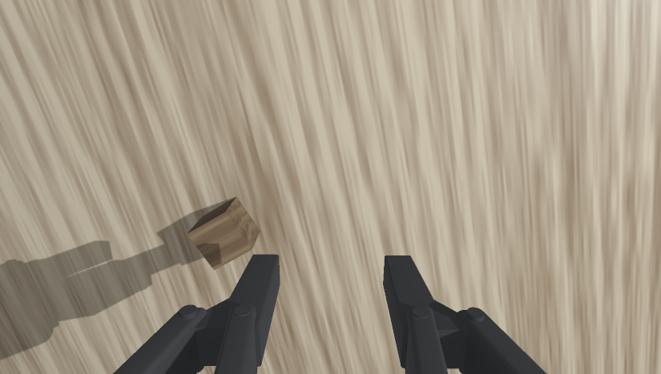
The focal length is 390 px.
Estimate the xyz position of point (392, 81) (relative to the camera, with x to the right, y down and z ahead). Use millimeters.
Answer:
(38, -65, 237)

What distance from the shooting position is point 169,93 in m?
0.24

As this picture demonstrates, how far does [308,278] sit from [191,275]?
0.08m

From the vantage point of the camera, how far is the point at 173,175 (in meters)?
0.26

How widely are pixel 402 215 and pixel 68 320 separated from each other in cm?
26.1

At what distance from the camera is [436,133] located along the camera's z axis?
24.6 cm

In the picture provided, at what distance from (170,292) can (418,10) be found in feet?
0.83

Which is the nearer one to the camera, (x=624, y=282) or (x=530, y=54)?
(x=530, y=54)

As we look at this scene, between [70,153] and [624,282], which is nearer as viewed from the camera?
[70,153]

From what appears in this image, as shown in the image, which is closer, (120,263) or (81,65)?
(81,65)

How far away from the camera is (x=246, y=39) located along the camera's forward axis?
0.754 feet

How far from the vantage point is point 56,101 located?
241 mm

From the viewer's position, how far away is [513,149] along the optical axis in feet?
0.82

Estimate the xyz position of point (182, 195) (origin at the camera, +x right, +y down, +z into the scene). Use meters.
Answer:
(-0.100, 0.005, 0.259)

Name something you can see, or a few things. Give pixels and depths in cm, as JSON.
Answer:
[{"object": "cube", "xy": [224, 233], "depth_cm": 23.6}]

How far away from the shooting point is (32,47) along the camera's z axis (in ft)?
0.76

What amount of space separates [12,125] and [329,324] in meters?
0.25

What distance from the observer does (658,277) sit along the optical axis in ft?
0.91
